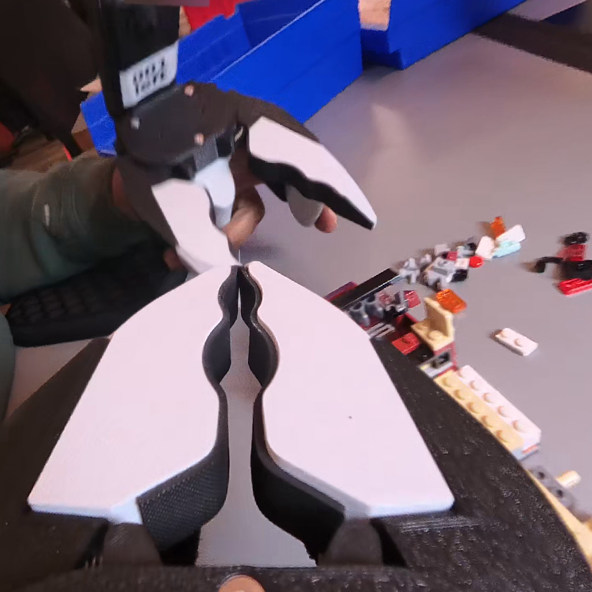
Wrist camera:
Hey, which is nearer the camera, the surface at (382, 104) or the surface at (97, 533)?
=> the surface at (97, 533)
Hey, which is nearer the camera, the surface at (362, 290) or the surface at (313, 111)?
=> the surface at (362, 290)
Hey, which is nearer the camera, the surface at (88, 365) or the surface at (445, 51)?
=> the surface at (88, 365)
